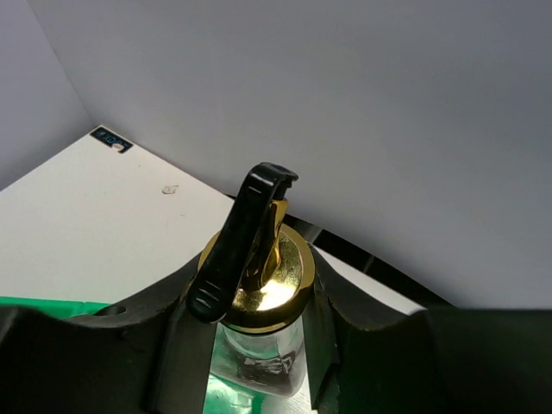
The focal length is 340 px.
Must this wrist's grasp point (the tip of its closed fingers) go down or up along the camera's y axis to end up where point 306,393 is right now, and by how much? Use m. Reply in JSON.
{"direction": "down", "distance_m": 0.228}

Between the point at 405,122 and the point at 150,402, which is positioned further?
the point at 405,122

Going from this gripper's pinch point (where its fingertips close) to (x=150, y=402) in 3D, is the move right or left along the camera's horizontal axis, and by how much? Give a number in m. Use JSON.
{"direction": "left", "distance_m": 0.019}

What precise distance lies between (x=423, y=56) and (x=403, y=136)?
0.096 metres

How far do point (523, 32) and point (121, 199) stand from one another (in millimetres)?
630

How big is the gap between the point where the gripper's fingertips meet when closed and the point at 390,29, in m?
0.275

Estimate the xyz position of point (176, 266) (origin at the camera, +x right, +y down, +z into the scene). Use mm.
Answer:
(-166, 91, 560)

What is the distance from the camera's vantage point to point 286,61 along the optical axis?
16.05 inches

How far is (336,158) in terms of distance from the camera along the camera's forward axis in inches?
18.81

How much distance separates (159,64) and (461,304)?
24.18 inches

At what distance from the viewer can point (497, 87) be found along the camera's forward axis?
29.4cm

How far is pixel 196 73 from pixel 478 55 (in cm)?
37.6

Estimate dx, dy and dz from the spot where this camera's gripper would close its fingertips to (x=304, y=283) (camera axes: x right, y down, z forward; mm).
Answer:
(15, 6, -41)

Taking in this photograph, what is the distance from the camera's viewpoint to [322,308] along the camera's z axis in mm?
82

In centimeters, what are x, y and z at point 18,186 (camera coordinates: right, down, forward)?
(-50.7, -5.0, 65.7)

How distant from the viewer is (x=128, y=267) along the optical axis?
55.7 cm

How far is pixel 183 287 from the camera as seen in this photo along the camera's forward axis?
0.303ft

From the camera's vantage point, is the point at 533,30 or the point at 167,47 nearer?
the point at 533,30

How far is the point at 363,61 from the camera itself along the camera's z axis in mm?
352

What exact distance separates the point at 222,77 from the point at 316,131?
0.160 m

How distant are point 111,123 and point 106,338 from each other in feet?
2.655

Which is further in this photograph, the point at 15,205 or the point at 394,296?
the point at 15,205

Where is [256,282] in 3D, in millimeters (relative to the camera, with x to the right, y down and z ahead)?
(-6, 22, 105)

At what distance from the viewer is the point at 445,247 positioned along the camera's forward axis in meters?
0.468

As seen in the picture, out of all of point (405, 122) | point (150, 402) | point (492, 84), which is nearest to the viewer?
point (150, 402)

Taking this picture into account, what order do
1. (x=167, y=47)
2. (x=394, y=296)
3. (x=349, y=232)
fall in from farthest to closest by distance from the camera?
(x=349, y=232) > (x=394, y=296) > (x=167, y=47)

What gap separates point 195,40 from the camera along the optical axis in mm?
464
